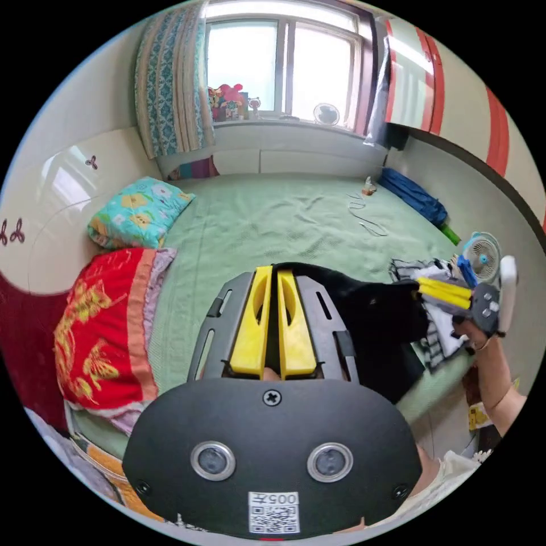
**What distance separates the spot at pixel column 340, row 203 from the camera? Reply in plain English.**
About 942 millimeters from the camera.

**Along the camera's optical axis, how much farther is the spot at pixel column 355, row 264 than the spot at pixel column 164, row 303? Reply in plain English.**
About 122 millimeters.

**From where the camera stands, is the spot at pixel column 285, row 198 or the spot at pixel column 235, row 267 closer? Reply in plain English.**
Pretty sure it's the spot at pixel column 235, row 267.

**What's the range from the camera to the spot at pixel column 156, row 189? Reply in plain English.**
Looks like 666 millimeters.

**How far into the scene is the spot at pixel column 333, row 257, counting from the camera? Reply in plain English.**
Looks like 591 millimeters.

